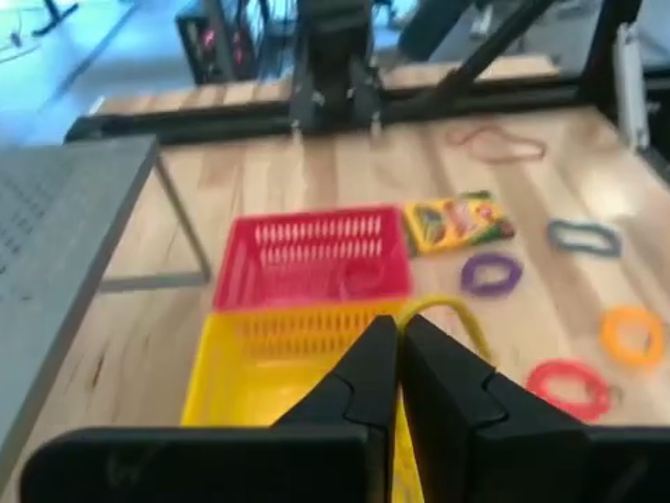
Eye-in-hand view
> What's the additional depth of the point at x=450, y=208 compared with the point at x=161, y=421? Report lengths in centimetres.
12.2
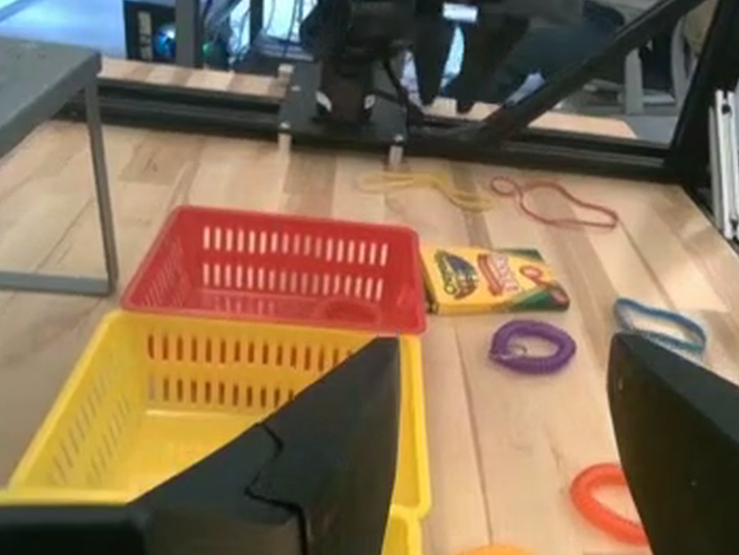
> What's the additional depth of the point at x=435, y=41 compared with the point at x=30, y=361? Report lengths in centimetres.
11.1
